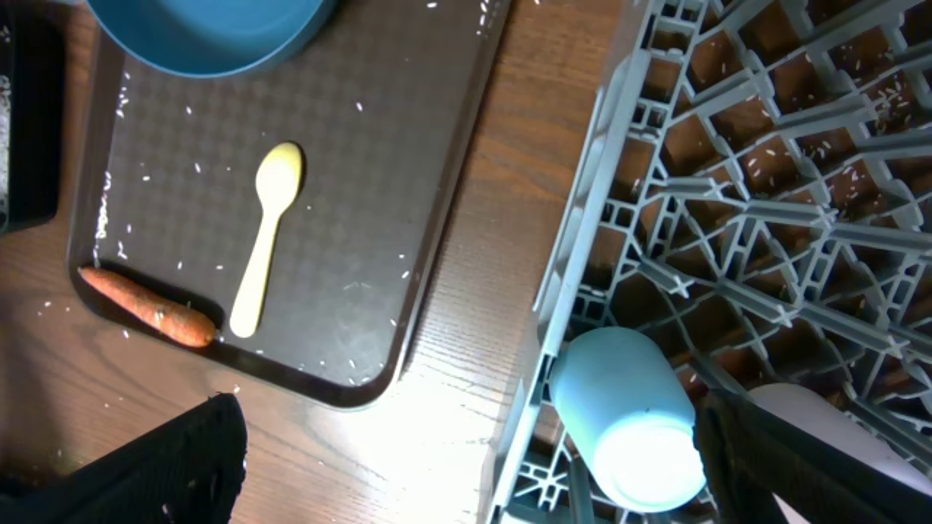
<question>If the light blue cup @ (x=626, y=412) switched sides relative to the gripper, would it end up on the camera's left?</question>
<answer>Yes.</answer>
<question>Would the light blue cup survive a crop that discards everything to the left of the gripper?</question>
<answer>Yes.</answer>
